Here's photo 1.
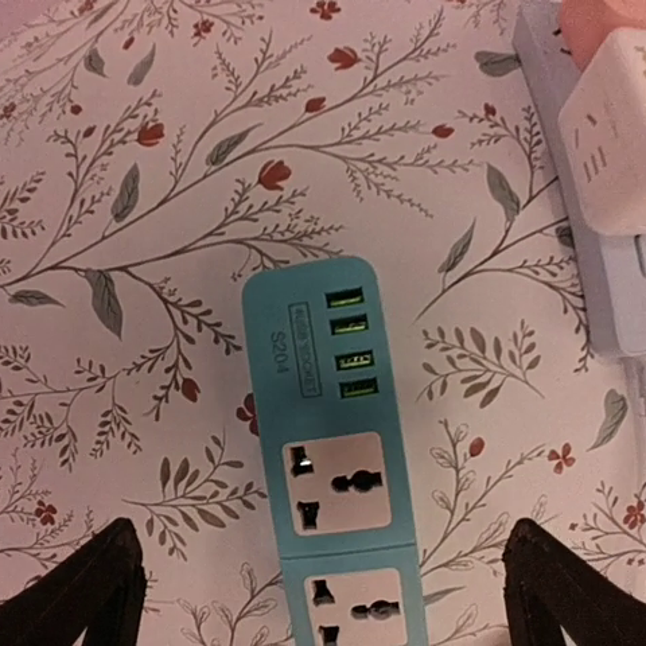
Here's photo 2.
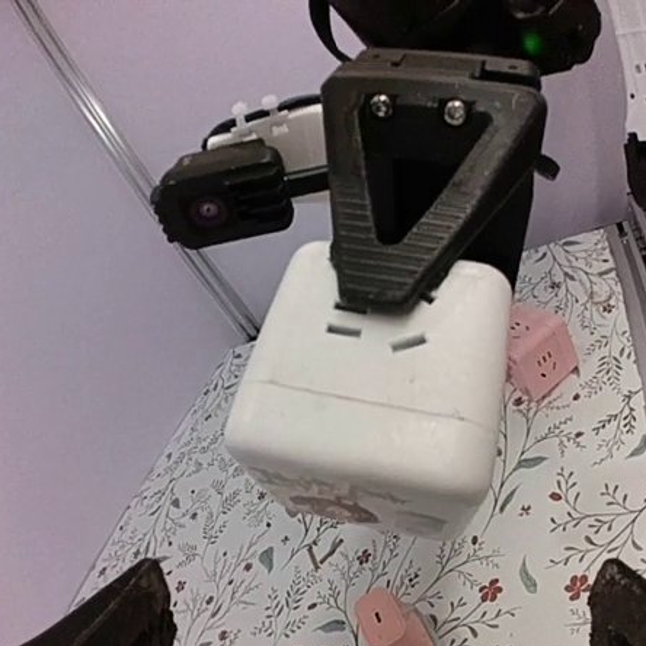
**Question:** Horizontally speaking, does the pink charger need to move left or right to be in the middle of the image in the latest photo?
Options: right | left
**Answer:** left

